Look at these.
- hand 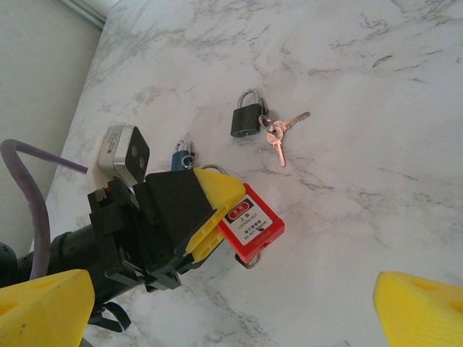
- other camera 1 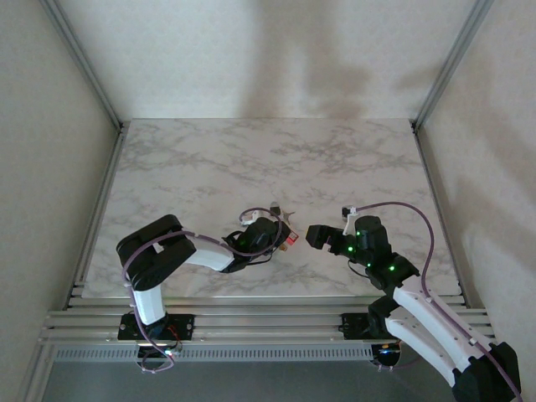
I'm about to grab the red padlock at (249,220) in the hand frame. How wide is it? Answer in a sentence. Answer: To grasp the red padlock at (249,220) in the hand frame, the gripper must open about 3.9 centimetres.
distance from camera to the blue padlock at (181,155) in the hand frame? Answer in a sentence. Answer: Measured from the camera, the blue padlock at (181,155) in the hand frame is 33.4 centimetres away.
